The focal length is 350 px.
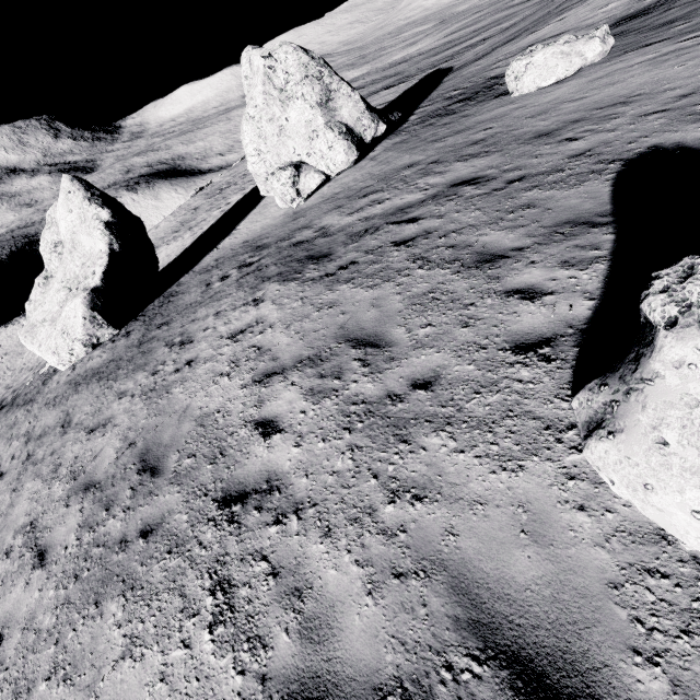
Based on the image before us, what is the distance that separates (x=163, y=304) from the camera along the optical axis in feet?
47.6

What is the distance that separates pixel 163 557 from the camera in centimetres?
422

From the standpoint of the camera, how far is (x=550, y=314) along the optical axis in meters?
4.44

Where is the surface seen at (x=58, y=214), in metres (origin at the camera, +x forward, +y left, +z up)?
(15.07, 12.55, 5.82)

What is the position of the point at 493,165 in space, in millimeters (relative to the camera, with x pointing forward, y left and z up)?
(8719, -3583, 4591)

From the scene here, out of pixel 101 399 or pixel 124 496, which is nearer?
pixel 124 496

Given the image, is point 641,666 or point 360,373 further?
point 360,373

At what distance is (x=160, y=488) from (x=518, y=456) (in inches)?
195

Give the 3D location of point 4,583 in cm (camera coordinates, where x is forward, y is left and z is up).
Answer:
(542, 535, -362)

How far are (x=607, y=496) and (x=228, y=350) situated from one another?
665 centimetres

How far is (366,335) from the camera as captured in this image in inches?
221

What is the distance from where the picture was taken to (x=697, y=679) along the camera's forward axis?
2.06 meters

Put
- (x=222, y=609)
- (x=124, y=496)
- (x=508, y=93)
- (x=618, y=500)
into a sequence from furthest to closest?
(x=508, y=93)
(x=124, y=496)
(x=222, y=609)
(x=618, y=500)

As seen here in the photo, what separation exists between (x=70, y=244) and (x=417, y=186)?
15222 millimetres

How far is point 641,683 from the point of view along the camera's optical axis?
2125 millimetres

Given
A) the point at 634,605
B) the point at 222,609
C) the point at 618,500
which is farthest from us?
the point at 222,609

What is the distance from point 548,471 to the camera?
314 centimetres

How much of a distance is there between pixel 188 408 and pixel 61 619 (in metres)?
3.26

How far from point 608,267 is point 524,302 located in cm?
115

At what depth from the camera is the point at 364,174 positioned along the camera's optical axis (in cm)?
1430

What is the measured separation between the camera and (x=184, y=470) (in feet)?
17.3

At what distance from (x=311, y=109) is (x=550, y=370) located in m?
16.1

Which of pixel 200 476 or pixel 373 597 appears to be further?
pixel 200 476
